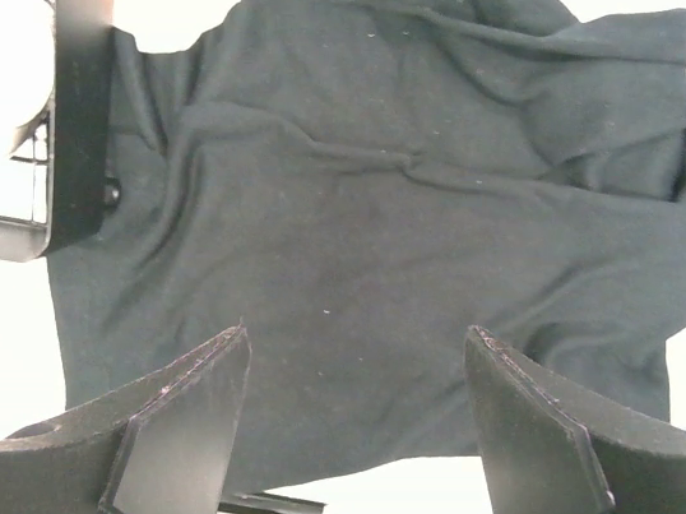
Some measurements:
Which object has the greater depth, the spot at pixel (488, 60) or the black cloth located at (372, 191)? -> The black cloth located at (372, 191)
